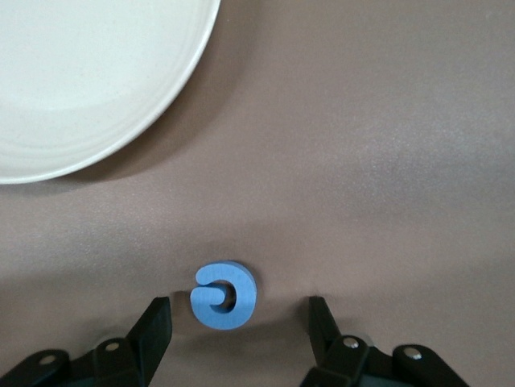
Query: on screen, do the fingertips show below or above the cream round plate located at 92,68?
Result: Below.
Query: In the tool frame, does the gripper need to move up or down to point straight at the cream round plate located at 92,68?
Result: Up.
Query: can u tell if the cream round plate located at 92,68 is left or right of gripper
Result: Left.
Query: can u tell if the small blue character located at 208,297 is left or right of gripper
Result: Left.
